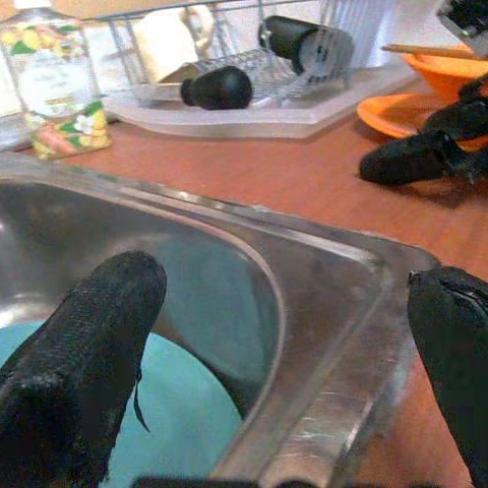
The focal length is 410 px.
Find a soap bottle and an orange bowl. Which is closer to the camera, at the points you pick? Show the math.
Soap bottle: at (44, 45), depth ≈ 36.3 cm
Orange bowl: at (445, 75), depth ≈ 30.6 cm
Compare the depths: 30.6 < 36.3
Closer to the camera: orange bowl
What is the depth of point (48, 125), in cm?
39.0
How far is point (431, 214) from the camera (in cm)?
23.9
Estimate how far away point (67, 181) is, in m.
0.337
